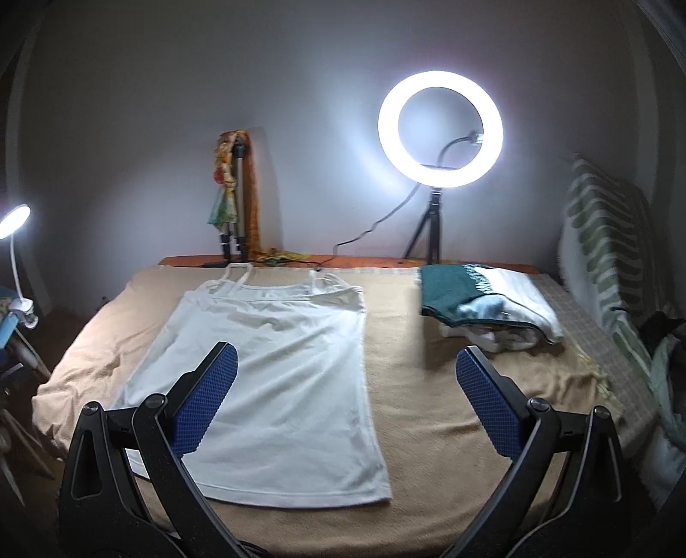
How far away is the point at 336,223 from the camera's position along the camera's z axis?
2.165ft

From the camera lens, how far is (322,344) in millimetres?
393

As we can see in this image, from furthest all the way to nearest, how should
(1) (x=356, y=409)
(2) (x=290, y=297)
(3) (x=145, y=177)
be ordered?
(3) (x=145, y=177) → (2) (x=290, y=297) → (1) (x=356, y=409)

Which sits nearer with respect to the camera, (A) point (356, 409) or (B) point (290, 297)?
(A) point (356, 409)

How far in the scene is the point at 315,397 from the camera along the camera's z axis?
303 mm

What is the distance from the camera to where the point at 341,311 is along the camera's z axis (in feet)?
1.551

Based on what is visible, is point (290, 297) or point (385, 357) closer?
point (385, 357)

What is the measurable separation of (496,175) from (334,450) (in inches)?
28.12

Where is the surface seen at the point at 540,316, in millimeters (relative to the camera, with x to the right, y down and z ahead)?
(353, 84, 375)

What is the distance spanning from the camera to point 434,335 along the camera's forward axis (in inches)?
16.40

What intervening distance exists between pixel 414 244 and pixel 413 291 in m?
0.178

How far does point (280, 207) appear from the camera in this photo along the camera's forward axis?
637 millimetres

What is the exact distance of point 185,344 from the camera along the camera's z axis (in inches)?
14.35

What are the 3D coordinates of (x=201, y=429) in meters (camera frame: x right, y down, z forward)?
(-0.051, 0.057, 0.071)

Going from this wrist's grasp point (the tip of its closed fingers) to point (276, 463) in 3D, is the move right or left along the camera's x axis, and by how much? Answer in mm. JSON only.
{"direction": "left", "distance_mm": 74}

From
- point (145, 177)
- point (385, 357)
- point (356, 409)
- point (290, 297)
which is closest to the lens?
point (356, 409)

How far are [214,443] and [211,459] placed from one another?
0.070ft

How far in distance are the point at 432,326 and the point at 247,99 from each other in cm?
64.4

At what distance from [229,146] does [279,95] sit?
16.8cm

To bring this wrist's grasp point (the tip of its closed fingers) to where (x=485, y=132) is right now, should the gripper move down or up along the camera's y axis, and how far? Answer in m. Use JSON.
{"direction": "up", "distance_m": 0.317}

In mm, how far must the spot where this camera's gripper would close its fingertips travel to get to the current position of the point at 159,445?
99

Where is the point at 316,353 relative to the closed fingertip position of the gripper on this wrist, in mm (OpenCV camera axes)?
(-43, 86, 244)

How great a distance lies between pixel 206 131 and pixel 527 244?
0.980 meters

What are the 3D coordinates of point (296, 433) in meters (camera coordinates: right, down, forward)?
(-0.055, 0.187, 0.257)

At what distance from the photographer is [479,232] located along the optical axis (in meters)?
0.673

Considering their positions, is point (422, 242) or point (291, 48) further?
point (422, 242)

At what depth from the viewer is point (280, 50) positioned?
1.463 feet
